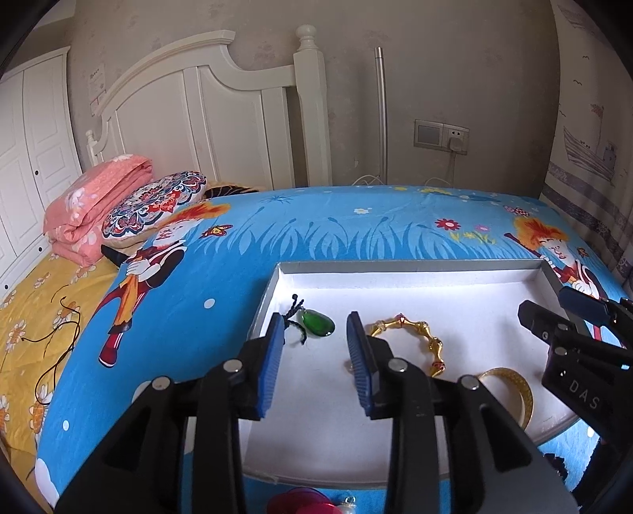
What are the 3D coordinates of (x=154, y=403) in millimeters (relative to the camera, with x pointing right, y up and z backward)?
(-47, -42, -50)

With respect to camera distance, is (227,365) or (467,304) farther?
(467,304)

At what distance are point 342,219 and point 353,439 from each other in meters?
0.274

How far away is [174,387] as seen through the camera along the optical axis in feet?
0.200

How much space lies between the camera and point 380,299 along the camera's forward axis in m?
0.207

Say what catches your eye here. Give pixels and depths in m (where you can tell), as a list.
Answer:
- brown cord (78,323)
- black cord (293,308)
- plain gold bangle (520,386)
- gold beaded bracelet (431,341)
- white shallow tray (436,284): 0.210 m

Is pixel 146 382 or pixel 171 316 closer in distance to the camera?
pixel 146 382

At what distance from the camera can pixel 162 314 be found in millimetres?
220

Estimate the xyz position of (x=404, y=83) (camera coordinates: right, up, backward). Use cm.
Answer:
(26.2, 52.0, -54.2)

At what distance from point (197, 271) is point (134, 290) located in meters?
0.097

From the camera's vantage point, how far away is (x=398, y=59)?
1.634 feet

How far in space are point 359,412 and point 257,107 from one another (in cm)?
82.0

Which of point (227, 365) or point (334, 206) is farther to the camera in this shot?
point (334, 206)

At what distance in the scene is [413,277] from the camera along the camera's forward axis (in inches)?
8.26

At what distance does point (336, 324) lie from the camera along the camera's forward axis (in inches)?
7.59

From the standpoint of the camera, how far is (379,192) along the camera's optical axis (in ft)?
1.295

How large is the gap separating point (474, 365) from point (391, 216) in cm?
24.0

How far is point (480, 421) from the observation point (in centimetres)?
4.4
